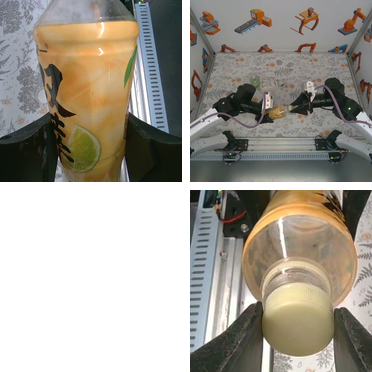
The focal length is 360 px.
What depth does the camera see the amber bottle at [301, 248] at?
17.0 cm.

What depth does the camera see point [280, 205] at?
18.6 cm.

What depth does the camera see point [299, 276] at?
15.0 cm.

